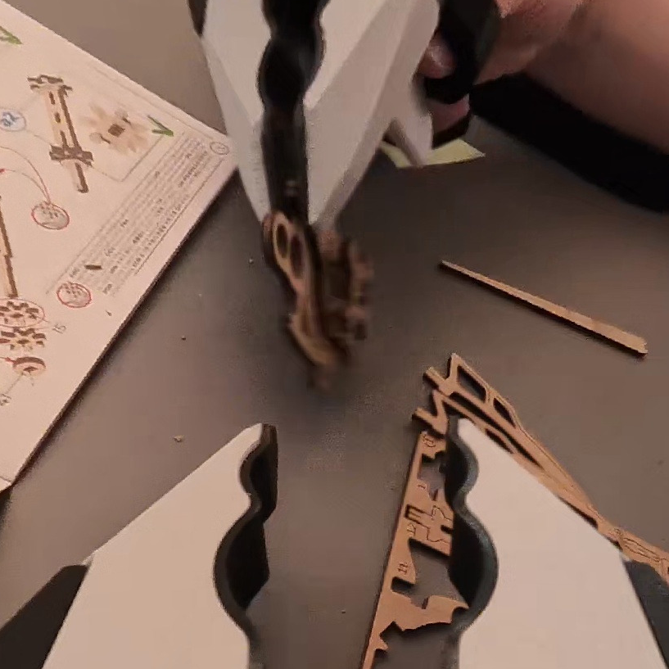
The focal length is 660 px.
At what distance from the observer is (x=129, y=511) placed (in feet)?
0.533

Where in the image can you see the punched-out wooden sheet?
(417, 620)

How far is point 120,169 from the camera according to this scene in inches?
9.16

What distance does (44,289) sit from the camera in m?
0.192

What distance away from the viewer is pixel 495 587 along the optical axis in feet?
0.271

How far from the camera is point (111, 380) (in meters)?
0.185

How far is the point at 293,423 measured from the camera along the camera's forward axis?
19.9cm

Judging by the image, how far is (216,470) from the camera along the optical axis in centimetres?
11.3

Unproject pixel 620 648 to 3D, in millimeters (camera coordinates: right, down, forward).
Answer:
(35, 38, 71)

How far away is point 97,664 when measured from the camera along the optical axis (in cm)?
7.3
